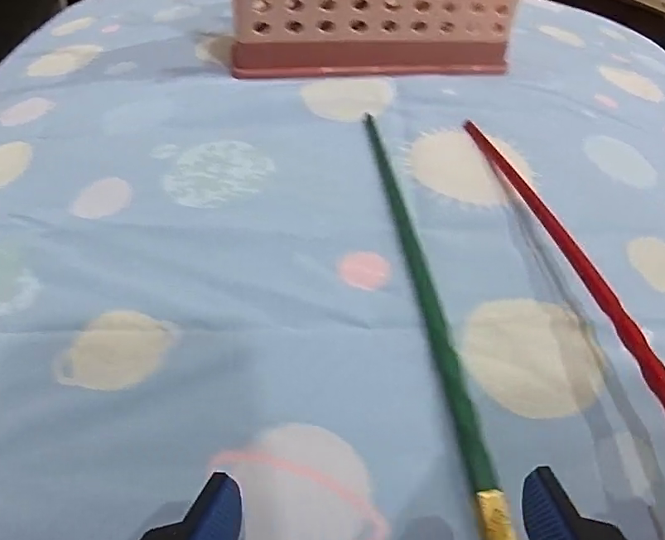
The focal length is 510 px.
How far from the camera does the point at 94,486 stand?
0.131 metres

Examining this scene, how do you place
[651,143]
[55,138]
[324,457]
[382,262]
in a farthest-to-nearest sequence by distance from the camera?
[651,143]
[55,138]
[382,262]
[324,457]

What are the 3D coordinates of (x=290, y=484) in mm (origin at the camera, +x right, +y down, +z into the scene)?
(-13, 60, 135)

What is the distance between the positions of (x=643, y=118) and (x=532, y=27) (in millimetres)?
161

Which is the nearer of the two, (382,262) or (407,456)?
(407,456)

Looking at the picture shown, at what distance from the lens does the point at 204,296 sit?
0.181 metres

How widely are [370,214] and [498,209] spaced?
0.059 metres

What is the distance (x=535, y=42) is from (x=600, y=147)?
17.0cm

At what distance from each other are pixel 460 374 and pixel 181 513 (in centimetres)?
9.8

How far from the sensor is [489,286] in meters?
0.189

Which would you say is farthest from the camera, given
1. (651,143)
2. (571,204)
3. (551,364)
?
(651,143)

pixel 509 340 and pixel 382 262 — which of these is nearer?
pixel 509 340

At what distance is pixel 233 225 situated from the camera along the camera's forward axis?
0.207m

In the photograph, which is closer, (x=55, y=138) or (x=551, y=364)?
(x=551, y=364)

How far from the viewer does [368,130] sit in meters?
0.258

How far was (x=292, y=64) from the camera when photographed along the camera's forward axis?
0.297 m

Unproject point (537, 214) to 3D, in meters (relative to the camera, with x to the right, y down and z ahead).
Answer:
(0.092, -0.027, 0.216)

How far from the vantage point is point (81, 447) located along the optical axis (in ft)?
0.456

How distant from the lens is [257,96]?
11.09 inches

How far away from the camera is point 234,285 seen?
7.30 inches

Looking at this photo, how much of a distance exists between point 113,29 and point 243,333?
0.352 metres

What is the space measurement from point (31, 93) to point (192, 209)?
207 millimetres

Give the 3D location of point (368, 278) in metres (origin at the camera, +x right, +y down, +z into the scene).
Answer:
(0.013, 0.003, 0.189)
